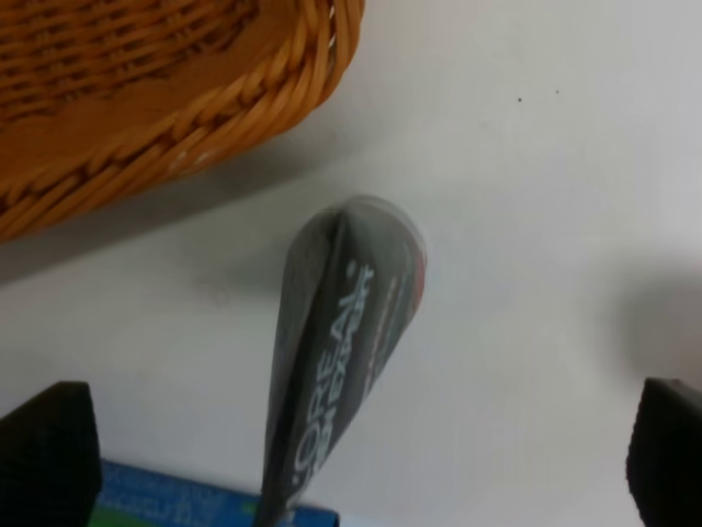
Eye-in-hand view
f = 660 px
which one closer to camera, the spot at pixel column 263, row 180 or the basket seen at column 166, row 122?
the basket seen at column 166, row 122
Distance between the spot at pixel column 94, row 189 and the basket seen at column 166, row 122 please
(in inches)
about 1.0 inches
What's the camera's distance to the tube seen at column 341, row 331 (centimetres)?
about 14.0 centimetres
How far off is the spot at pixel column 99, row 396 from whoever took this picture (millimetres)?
about 280 millimetres
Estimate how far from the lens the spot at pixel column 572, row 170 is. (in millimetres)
about 235 millimetres
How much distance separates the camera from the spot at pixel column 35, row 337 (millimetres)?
about 278 millimetres
